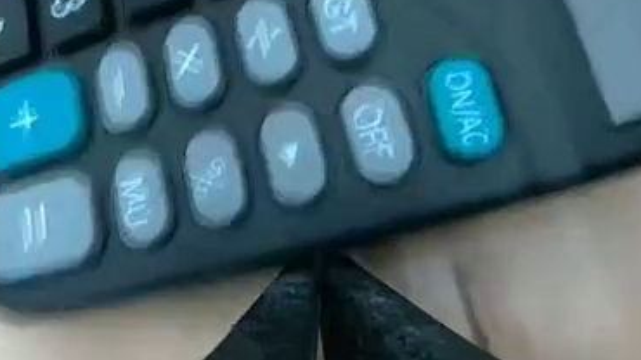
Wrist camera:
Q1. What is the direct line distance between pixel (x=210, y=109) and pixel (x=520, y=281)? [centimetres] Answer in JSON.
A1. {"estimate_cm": 6.7}

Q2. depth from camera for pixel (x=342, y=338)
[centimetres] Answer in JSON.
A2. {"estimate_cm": 8.5}

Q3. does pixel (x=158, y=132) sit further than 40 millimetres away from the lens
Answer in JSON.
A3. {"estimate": true}

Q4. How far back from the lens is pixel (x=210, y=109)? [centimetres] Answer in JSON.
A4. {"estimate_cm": 9.5}

